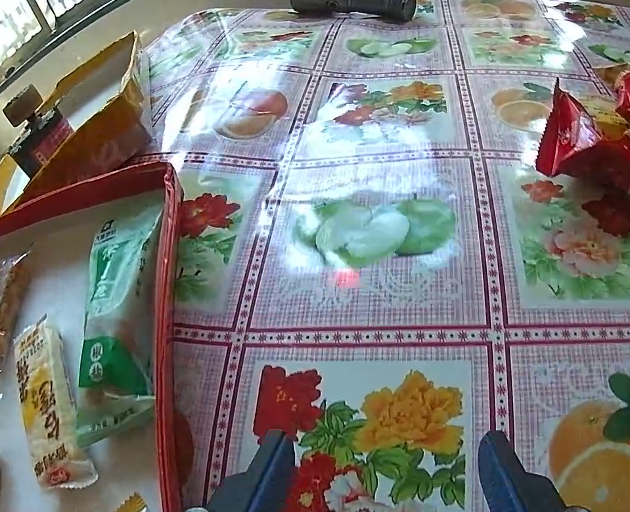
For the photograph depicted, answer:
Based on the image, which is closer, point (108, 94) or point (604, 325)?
point (604, 325)

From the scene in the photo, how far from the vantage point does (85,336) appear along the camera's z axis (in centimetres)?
15.7

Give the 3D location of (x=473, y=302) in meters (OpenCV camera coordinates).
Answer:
(0.070, 0.020, 0.168)

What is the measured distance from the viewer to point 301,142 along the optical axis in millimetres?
274

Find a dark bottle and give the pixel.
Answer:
(44, 142)

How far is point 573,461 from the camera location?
116mm

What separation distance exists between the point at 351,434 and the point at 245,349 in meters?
0.066

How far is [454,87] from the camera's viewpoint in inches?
11.18

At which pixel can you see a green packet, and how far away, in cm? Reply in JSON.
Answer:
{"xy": [117, 309], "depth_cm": 16.3}

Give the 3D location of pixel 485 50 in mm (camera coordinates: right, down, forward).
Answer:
(143, -197, 315)

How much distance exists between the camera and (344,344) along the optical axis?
17.4 cm

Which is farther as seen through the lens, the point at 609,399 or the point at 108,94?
the point at 108,94

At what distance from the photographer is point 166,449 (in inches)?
5.05

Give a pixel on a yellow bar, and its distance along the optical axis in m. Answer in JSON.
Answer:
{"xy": [45, 407], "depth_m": 0.149}

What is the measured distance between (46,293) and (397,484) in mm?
214

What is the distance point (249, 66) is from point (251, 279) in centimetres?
22.1

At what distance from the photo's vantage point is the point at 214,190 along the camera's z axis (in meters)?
0.248

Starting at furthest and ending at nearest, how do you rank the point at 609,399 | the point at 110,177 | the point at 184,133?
the point at 184,133 > the point at 110,177 > the point at 609,399

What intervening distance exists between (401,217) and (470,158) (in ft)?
0.203

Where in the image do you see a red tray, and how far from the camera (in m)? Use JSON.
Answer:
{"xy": [169, 309], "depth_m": 0.168}

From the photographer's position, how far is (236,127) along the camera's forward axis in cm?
28.2
